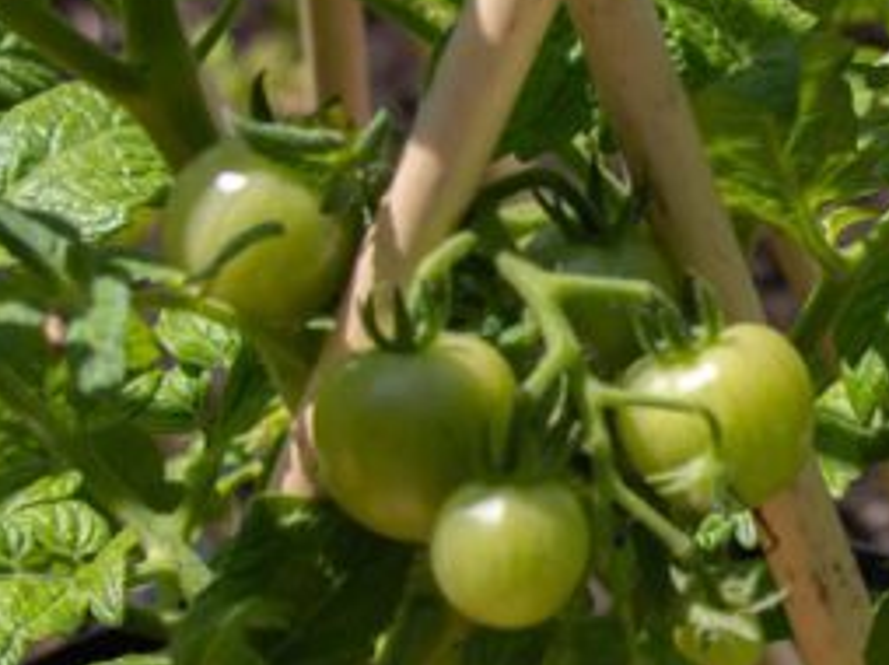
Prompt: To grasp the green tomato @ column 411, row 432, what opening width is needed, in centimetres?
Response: 4.0

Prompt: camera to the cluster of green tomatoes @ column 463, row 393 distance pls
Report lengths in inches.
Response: 38.0

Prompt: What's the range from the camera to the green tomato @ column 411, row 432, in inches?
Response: 37.8

